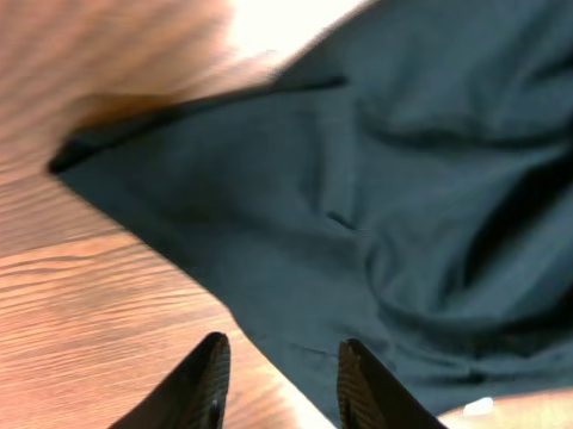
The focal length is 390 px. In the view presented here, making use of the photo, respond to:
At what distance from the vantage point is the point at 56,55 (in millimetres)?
172

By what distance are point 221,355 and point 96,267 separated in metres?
0.174

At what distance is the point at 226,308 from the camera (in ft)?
0.831

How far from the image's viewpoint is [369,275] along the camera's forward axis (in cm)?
25.2

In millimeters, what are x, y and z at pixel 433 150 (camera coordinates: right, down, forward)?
(83, -36, 217)

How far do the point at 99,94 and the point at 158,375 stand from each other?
19.9cm

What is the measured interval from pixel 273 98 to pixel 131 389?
0.233 metres

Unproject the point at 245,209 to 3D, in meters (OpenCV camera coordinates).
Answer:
(-0.023, -0.003, 0.219)

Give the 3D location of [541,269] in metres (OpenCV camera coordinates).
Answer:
(0.178, 0.039, 0.268)

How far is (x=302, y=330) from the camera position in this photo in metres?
0.267

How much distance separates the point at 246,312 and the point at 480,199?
165mm

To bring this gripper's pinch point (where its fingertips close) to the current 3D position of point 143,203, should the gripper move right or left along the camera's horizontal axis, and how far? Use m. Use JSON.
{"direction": "left", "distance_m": 0.076}

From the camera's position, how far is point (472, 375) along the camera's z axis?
30.8 centimetres

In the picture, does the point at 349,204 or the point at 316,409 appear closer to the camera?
the point at 349,204

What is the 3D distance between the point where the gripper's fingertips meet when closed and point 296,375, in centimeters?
21.6

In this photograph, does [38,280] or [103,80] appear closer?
[103,80]

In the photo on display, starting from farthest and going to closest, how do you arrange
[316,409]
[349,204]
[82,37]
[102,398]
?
[316,409] > [102,398] > [349,204] > [82,37]

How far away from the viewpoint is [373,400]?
0.207 feet

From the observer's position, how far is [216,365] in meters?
0.080

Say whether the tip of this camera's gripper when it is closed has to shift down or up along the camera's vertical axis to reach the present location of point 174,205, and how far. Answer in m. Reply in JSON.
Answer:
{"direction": "up", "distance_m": 0.039}

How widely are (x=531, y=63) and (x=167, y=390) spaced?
22.8cm

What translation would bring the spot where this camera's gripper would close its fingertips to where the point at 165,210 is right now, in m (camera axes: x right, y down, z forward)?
(-0.066, -0.036, 0.118)

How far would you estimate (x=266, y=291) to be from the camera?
24.8cm

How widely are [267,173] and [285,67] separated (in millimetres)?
55

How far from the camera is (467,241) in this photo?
25.2 cm

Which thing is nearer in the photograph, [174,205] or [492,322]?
[174,205]

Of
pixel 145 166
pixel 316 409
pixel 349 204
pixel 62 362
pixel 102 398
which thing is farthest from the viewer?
pixel 316 409
